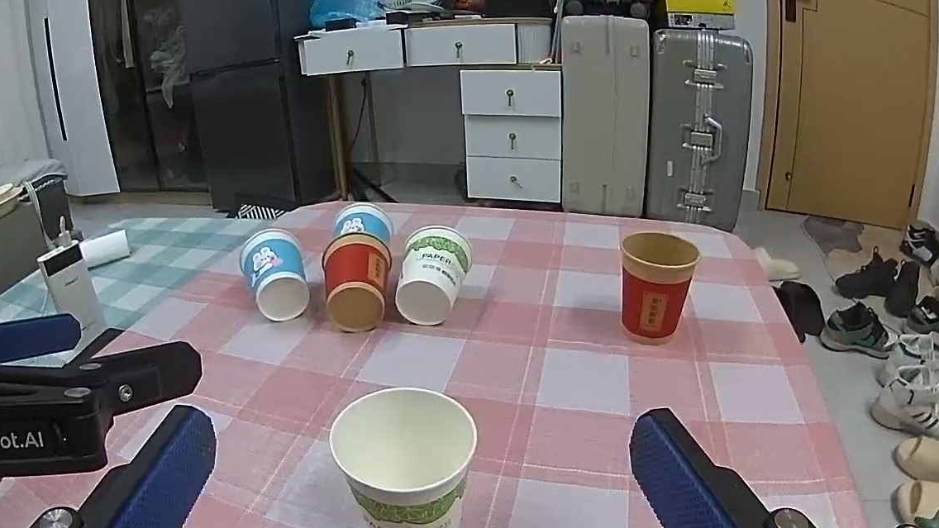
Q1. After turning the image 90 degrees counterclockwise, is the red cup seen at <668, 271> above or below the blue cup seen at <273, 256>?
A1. above

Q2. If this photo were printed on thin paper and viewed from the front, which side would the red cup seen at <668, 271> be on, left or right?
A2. right

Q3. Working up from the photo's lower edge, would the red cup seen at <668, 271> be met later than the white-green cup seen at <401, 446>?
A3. yes

